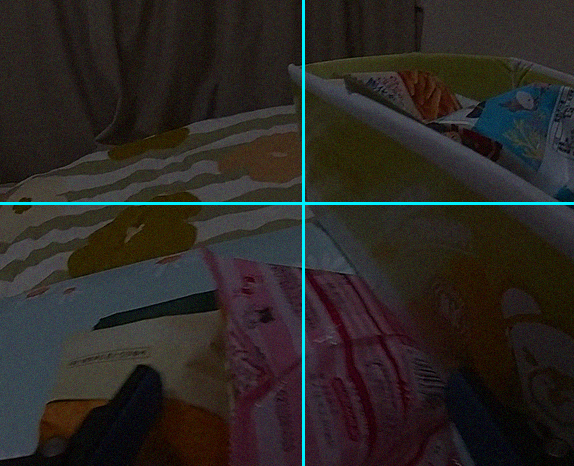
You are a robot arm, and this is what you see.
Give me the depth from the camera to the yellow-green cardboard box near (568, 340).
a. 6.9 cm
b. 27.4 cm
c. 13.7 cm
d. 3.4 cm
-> a
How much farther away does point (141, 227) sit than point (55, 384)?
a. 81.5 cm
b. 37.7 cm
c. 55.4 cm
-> c
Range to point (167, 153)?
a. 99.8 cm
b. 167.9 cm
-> a
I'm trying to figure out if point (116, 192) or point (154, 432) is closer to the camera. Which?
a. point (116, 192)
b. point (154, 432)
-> b
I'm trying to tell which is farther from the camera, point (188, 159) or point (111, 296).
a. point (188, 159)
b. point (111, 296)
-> a
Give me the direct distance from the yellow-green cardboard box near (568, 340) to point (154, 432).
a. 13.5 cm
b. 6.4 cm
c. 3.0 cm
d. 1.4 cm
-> a
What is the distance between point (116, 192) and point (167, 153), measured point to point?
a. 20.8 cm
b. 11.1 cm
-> a
